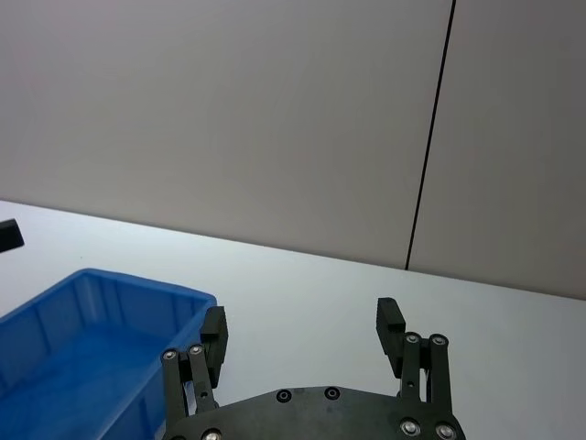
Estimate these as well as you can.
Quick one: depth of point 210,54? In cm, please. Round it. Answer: about 55 cm
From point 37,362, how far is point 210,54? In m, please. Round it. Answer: about 0.46 m
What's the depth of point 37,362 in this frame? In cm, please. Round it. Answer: about 37 cm
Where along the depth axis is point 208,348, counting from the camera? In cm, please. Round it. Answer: about 14 cm
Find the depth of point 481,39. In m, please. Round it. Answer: about 0.44 m
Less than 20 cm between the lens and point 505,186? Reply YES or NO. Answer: NO
